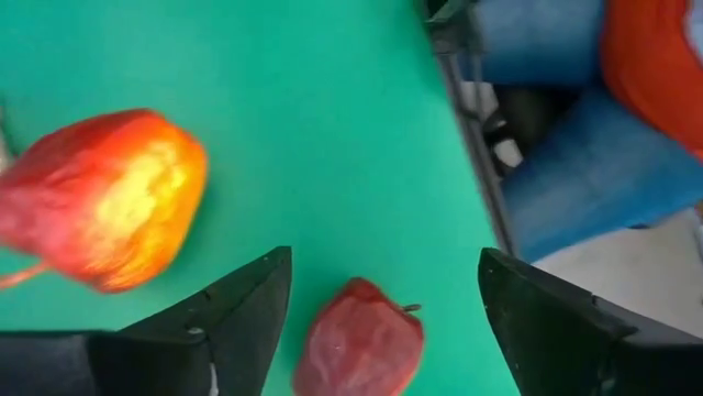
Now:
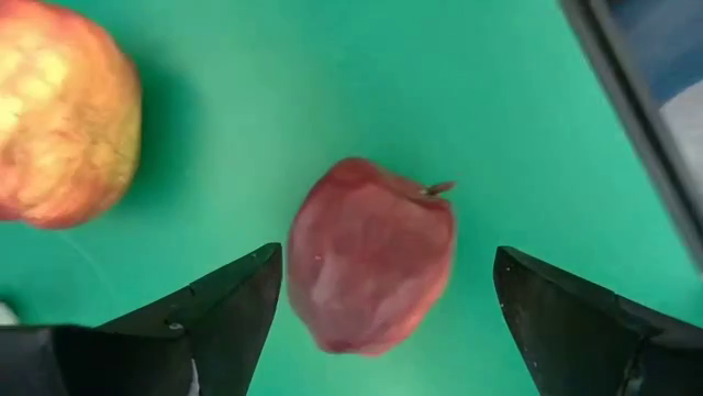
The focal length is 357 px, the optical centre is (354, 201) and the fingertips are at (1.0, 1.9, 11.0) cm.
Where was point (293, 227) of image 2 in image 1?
[319, 322]
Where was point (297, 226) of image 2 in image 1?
[323, 323]
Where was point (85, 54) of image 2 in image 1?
[194, 169]
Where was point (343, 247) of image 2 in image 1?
[357, 342]
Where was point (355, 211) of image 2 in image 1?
[367, 317]
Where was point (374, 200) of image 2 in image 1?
[380, 311]
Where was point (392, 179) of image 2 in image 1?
[388, 297]
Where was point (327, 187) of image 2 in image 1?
[350, 297]
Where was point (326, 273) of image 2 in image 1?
[344, 360]
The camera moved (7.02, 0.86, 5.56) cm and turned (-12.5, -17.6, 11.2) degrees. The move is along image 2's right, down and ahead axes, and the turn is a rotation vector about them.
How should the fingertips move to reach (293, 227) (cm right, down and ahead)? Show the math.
In image 1: (319, 322)
Lens distortion: small
Corrected for the turn = (319, 322) rotated by (12.5, 17.6, -11.2) degrees = (445, 235)
Disparity in x = 445 - 293 = 152 px
Pixels from centre = 445 - 354 = 91 px
Depth = (focal length * move right - pixels from centre * move ahead) / disparity = (357 * 7.02 - 91 * 5.56) / 152 = (2506.14 - 505.96) / 152 = 2000.18 / 152 = 13.2 cm
Right of the camera = (x - centre x) * depth / focal length = (293 - 354) * 13.2 / 357 = -2.3 cm
Down from the camera = (y - centre y) * depth / focal length = (227 - 201) * 13.2 / 357 = 1.0 cm
Offset = (right, down, depth) - fingertips = (-2.3, 1.0, 13.2) - (1.0, 1.9, 11.0) = (-3.3, -0.9, 2.2) cm
Would closing now pinch that exact spot? no
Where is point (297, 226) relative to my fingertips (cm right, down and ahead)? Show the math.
In image 1: (323, 323)
Lens distortion: small
Corrected for the turn = (323, 323) rotated by (12.5, 17.6, -11.2) degrees = (449, 236)
Disparity in x = 449 - 297 = 152 px
Pixels from centre = 449 - 354 = 95 px
Depth = (focal length * move right - pixels from centre * move ahead) / disparity = (357 * 7.02 - 95 * 5.56) / 152 = (2506.14 - 528.2) / 152 = 1977.94 / 152 = 13.0 cm
Right of the camera = (x - centre x) * depth / focal length = (297 - 354) * 13.0 / 357 = -2.1 cm
Down from the camera = (y - centre y) * depth / focal length = (226 - 201) * 13.0 / 357 = 0.9 cm
Offset = (right, down, depth) - fingertips = (-2.1, 0.9, 13.0) - (1.0, 1.9, 11.0) = (-3.1, -1.0, 2.0) cm
Would closing now pinch that exact spot? no
